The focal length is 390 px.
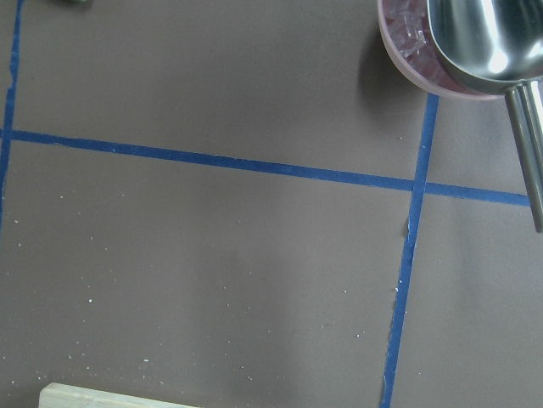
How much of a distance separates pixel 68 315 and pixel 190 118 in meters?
0.230

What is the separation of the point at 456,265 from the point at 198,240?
0.237 m

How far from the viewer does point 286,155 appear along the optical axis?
0.363 meters

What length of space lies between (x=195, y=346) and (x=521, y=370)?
0.300m

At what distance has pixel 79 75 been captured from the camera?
0.379 meters

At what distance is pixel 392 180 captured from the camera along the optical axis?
35.5 centimetres

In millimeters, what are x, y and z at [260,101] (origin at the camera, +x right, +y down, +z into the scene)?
(-11, -94, 363)

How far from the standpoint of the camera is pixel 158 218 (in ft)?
1.237

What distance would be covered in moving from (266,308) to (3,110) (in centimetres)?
32.4

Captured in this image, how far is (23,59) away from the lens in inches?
15.10

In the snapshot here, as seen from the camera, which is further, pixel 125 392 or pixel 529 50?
pixel 125 392

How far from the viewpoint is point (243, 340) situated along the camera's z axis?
0.374 m

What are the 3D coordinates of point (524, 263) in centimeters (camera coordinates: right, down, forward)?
(22.4, 5.4, 34.8)

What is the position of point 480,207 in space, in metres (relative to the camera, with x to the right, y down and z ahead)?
(0.185, 0.005, 0.349)

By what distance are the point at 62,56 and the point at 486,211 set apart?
42.3 centimetres

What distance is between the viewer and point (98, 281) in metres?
0.385

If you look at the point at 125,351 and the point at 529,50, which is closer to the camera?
the point at 529,50

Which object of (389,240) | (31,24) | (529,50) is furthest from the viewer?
(31,24)

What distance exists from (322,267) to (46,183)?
0.282m

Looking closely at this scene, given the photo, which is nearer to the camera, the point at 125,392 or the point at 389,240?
the point at 389,240

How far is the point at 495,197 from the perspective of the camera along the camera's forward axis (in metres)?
0.348

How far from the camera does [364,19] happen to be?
352 mm

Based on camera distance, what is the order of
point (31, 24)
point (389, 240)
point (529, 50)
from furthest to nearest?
point (31, 24)
point (389, 240)
point (529, 50)
